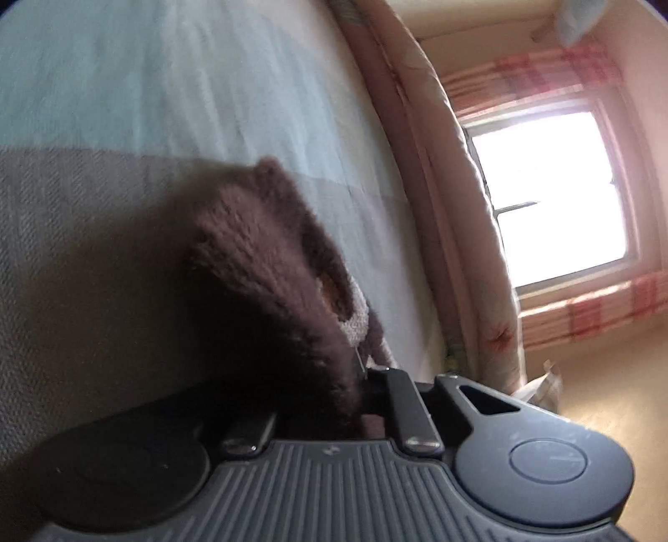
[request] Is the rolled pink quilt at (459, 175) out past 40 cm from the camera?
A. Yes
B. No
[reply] A. Yes
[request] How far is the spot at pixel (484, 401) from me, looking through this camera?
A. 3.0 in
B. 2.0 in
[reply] A. 3.0 in
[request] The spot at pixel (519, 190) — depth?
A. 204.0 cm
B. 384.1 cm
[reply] A. 204.0 cm
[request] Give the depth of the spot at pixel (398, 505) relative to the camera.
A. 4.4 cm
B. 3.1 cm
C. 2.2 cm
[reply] A. 4.4 cm
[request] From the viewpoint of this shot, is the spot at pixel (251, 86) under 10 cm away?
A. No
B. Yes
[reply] A. No
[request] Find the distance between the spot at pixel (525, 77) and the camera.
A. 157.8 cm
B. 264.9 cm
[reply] A. 157.8 cm
